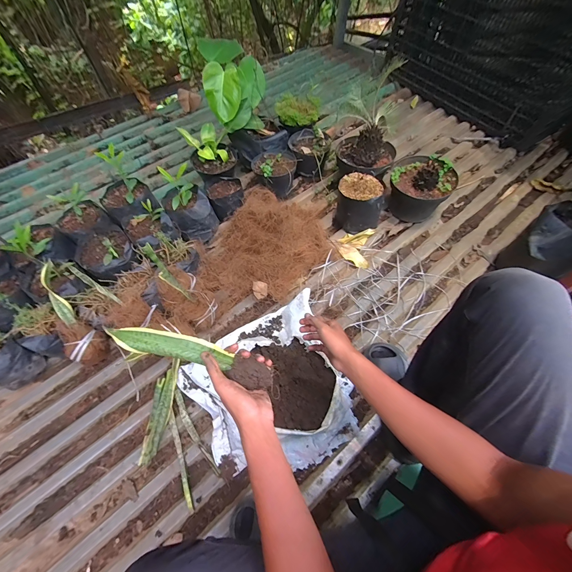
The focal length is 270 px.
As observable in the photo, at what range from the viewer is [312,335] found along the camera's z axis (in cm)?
59.3

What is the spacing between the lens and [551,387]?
34.3 cm

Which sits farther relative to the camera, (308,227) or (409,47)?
(409,47)

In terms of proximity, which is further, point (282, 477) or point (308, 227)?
point (308, 227)

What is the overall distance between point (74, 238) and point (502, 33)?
197.3cm

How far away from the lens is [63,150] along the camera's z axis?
1.267 m

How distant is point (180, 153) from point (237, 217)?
571mm

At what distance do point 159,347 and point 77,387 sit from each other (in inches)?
21.63

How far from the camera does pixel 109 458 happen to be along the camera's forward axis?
2.228 feet

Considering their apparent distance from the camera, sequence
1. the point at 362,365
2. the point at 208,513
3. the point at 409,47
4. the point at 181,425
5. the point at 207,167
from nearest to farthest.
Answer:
the point at 362,365 → the point at 208,513 → the point at 181,425 → the point at 207,167 → the point at 409,47

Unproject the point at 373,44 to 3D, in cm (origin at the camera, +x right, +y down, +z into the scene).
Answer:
(54.3, -150.6, 170.6)

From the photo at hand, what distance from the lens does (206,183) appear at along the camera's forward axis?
104.5cm

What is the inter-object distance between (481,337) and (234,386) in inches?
14.10

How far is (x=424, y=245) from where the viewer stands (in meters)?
0.958

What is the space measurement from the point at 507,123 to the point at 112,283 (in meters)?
1.706

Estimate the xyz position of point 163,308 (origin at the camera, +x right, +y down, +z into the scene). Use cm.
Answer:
(-36.0, 6.5, 80.4)

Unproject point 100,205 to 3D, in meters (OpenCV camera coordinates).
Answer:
(-0.617, -0.268, 0.907)

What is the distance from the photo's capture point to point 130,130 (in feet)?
4.404

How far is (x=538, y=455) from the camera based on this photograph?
1.141ft

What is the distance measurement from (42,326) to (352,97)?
1.173 meters

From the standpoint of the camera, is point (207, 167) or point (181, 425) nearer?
point (181, 425)

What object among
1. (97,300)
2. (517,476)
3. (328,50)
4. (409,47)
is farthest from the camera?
(328,50)

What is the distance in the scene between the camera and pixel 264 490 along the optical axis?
0.335 m
